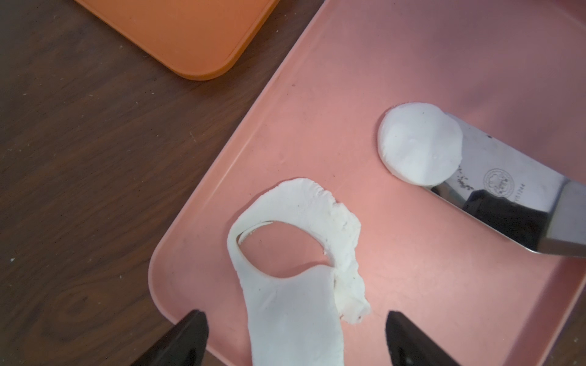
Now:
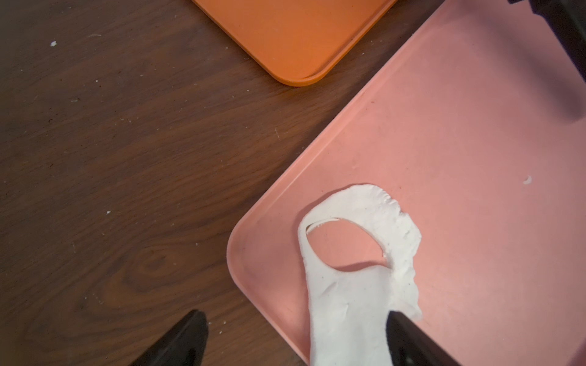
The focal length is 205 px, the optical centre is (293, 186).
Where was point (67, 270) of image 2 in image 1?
out of view
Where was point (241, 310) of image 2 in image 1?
hidden
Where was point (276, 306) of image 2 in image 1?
[215, 327]
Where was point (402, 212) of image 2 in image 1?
[336, 203]
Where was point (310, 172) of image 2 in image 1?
[235, 176]
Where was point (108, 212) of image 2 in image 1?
[12, 260]
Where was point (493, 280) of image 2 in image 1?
[441, 257]
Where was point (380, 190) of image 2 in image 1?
[311, 183]
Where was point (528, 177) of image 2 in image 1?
[468, 141]
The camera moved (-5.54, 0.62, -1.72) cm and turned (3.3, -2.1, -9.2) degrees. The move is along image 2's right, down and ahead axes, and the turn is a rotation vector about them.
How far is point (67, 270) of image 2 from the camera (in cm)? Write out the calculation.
Same point in image 1: out of view, so can't triangulate
Depth by eye ≈ 17.7 cm
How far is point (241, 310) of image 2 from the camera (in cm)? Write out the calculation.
Same point in image 1: hidden, so can't triangulate
Depth by eye ≈ 17.0 cm
